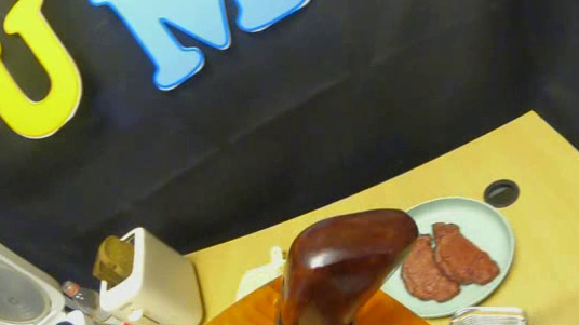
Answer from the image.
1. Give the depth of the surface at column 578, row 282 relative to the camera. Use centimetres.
Looks like 27.5 cm.
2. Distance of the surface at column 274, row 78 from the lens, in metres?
Maybe 0.601 m.
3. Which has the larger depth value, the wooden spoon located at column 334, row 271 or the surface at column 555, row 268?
The surface at column 555, row 268 is the more distant one.
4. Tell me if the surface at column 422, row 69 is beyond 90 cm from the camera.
No.
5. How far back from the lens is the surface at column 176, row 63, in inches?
Maybe 23.2 in.
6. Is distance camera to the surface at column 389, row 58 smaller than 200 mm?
No.
